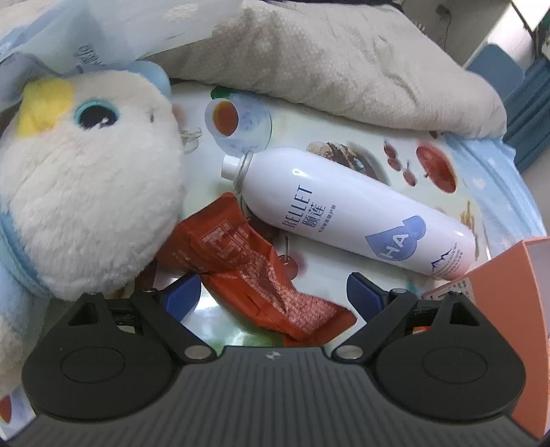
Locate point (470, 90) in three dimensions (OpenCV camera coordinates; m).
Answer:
(0.380, -0.243, 0.347)

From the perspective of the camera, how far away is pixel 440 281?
224 millimetres

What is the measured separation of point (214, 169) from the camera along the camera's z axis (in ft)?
0.677

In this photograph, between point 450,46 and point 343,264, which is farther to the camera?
point 450,46

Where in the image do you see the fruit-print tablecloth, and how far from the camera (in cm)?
(344, 268), 19.8 cm

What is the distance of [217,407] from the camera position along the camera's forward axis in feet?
0.138

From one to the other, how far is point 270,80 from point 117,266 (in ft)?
0.760

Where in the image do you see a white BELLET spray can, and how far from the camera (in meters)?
(347, 211), 0.165 meters

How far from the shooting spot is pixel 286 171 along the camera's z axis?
160mm

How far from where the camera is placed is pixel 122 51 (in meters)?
0.098

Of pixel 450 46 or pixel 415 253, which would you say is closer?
pixel 415 253

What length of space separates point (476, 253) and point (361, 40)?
0.350 meters

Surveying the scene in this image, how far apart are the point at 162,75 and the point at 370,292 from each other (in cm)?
18.7

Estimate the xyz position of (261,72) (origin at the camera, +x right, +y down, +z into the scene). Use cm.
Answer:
(-1.4, -14.8, 23.7)

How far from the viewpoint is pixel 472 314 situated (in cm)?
6.4

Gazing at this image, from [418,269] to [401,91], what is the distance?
238mm

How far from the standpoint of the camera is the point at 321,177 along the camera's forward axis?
16.3cm

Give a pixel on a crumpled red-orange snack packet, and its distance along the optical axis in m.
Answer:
(254, 272), 0.153 m

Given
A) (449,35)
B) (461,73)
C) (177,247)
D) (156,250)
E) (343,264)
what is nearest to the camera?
(156,250)

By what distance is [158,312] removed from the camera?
77 mm
